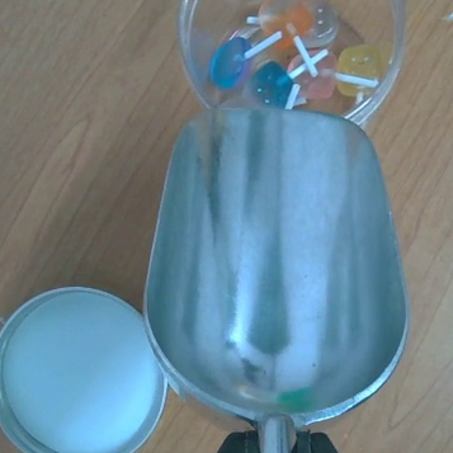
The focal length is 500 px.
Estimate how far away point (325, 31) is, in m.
0.234
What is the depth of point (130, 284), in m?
0.240
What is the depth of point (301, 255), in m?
0.127
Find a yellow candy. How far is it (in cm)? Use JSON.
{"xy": [361, 60], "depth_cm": 23.3}
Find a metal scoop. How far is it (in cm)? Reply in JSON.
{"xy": [275, 295], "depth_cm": 12.3}
